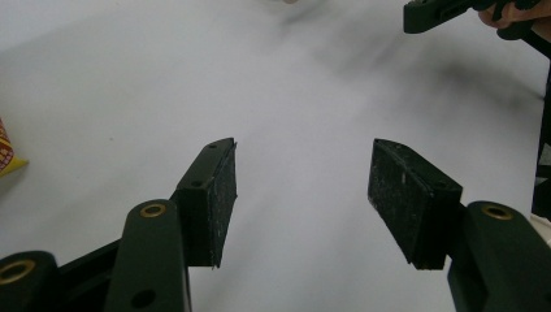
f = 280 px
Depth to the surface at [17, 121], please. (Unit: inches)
6.0 in
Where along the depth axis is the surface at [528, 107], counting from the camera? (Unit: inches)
11.9 in
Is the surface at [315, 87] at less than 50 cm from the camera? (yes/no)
yes
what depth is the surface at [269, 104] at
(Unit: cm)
20.7 cm
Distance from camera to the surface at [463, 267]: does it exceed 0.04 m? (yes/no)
yes
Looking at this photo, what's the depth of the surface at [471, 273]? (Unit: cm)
6.5 cm
